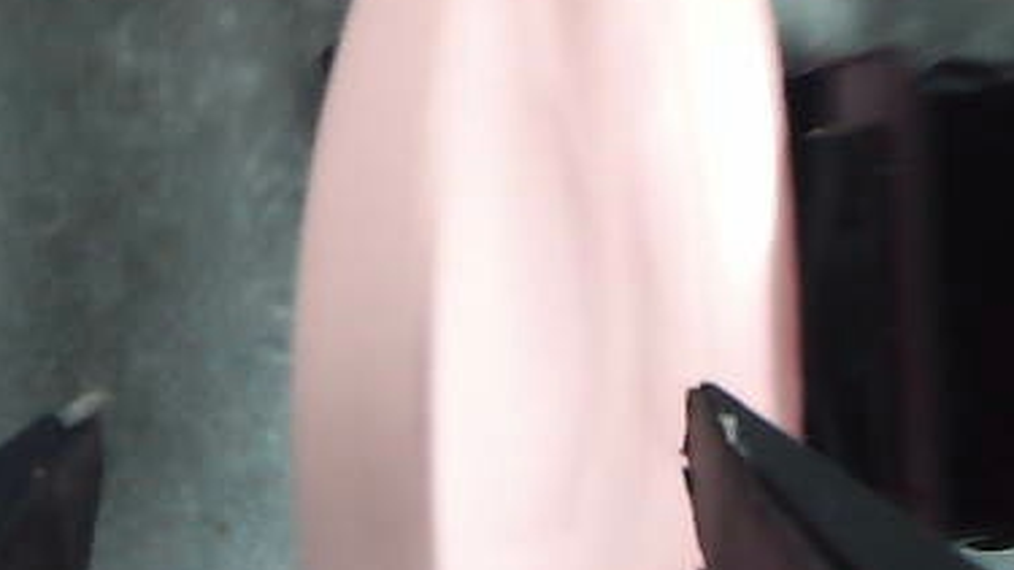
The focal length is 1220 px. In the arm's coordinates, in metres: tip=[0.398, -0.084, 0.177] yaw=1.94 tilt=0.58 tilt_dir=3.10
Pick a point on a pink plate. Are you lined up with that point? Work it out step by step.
Pink plate: pixel (596, 214)
Spot straight below the gripper: (405, 428)
Gap right in the image: about 0.064 m
Gap up in the image: about 0.032 m
Image right, in the arm's axes = (cos(yaw), sin(yaw)) = (cos(1.94), sin(1.94)) = (-0.361, 0.933)
Image up, in the arm's axes = (-sin(yaw), cos(yaw)) = (-0.933, -0.361)
Move = gap right * image right + gap up * image up = 0.064 * (-0.361, 0.933) + 0.032 * (-0.933, -0.361) = (-0.053, 0.048) m
New position = tip + move = (0.398, -0.084) + (-0.053, 0.048) = (0.345, -0.036) m
Length of the move = sqrt((-0.053)^2 + 0.048^2) = 0.072 m
Lined up (within 0.02 m)? 0.072 >= 0.02, so no
